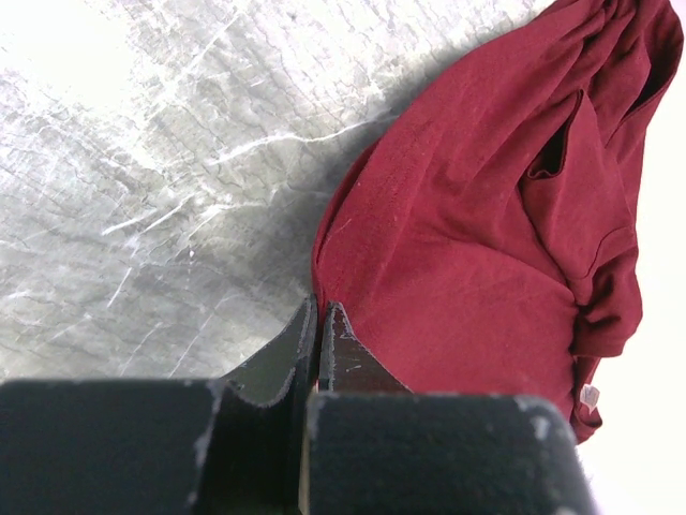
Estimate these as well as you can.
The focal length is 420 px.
Depth of the spot at (331, 319) from the viewer? Roughly is fine. Tell me briefly.
Answer:
12 centimeters.
Note to self: check how much farther the spot at (572, 395) is from the camera than the spot at (459, 274). Roughly is fine. Tell me briefly.
Answer:
Around 17 centimeters, I think.
Note to self: check how much farther the spot at (613, 333) is from the camera than the spot at (23, 259). Roughly is fine. Tell me briefly.
Answer:
Around 24 centimeters, I think.
what is distance of the spot at (53, 320) to the camera
Roughly is fine. Tell me briefly.
Answer:
Depth: 18 centimeters.
the depth at the spot at (131, 76)? Roughly is fine. Tell me briefly.
Answer:
Roughly 17 centimeters.
Please determine how far apart the spot at (572, 395) and the spot at (459, 274) are. Roughly is fine. Tell me briefly.
Answer:
It comes to 28 centimeters.
